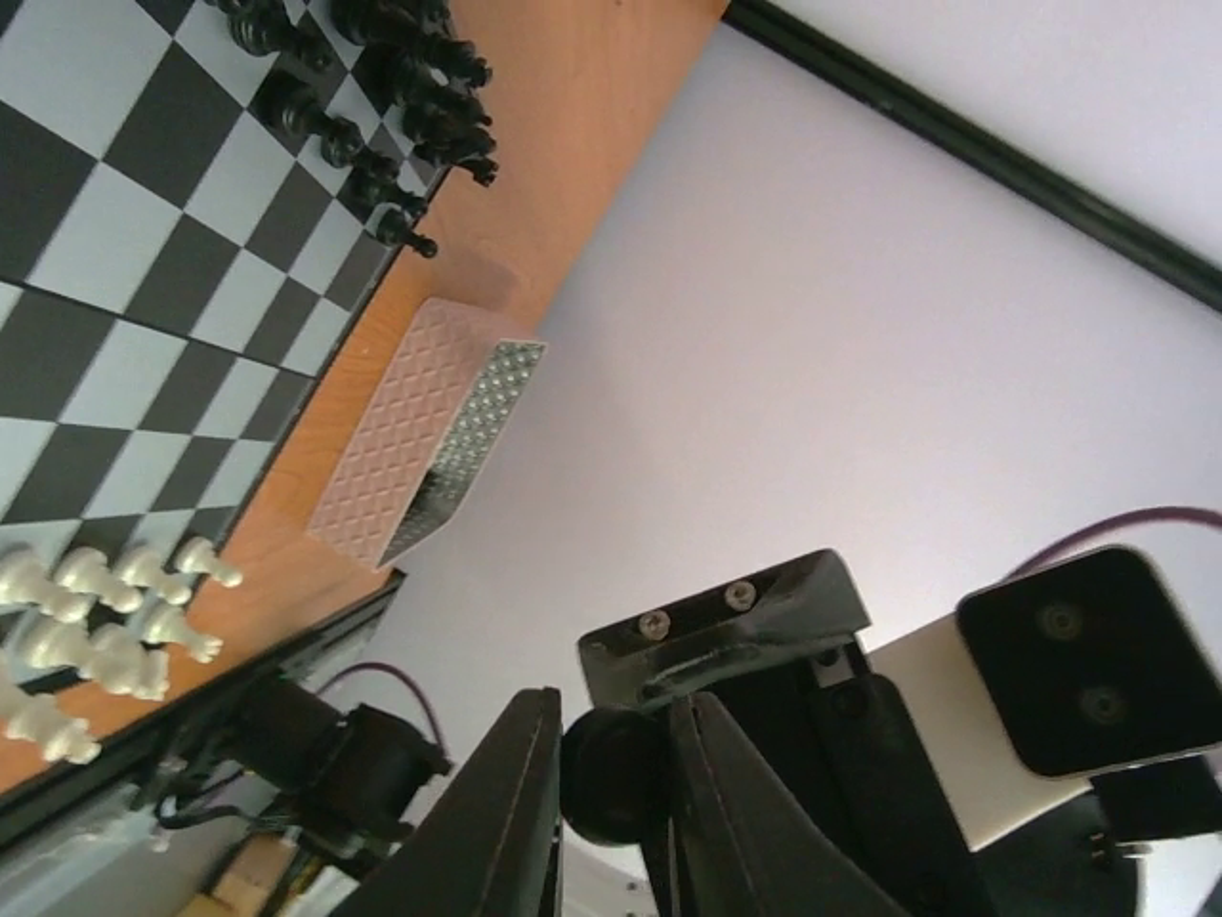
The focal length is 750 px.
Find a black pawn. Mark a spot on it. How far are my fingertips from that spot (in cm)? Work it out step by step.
Where the fingertips would meet: at (615, 734), depth ≈ 9.5 cm
Black pawn: at (392, 228), depth ≈ 30.2 cm
Forward = object depth - fingertip depth = 30.2 - 9.5 = 20.7 cm
Right of the fingertips ≈ -8.8 cm
Down from the fingertips ≈ -12.9 cm
Straight-line distance = sqrt(forward^2 + right^2 + down^2) = sqrt(20.7^2 + (-8.8)^2 + (-12.9)^2) = 25.9 cm
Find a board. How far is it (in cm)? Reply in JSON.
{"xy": [193, 262], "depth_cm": 20.9}
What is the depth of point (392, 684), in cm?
84.2
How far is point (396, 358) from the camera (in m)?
0.439
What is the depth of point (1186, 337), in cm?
79.9
